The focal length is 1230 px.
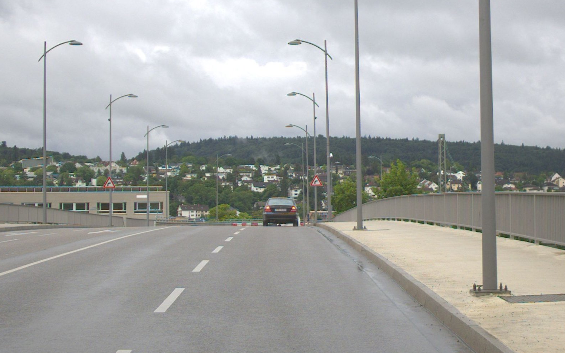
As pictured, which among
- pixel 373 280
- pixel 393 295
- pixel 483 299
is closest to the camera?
pixel 483 299

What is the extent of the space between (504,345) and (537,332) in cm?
50

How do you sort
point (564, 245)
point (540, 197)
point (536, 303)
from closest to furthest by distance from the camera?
point (536, 303)
point (564, 245)
point (540, 197)

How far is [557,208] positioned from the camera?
21835mm

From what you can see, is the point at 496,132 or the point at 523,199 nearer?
the point at 496,132

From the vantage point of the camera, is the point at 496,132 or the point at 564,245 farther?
the point at 564,245

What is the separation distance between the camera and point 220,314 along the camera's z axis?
39.6 ft

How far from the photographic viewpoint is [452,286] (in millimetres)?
14062

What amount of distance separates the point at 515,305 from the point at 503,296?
1.06 meters

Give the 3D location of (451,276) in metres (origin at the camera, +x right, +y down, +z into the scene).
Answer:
(2.15, 1.27, 15.56)

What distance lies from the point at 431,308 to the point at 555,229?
31.2 ft

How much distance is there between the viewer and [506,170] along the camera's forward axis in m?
13.8

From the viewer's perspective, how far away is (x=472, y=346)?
9.52m

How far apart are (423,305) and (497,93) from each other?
250 cm

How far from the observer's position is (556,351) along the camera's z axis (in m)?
8.13

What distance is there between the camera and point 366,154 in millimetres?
36122

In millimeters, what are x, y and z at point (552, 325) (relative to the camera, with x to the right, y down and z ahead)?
(2139, 1173, 9704)

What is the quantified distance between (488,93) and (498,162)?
77 cm

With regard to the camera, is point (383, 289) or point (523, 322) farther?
point (383, 289)

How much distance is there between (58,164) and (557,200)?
39581 mm

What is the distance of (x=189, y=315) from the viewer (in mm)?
12004

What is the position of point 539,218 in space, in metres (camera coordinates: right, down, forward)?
(4.90, 0.80, 23.39)

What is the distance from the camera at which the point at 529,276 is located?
15059mm
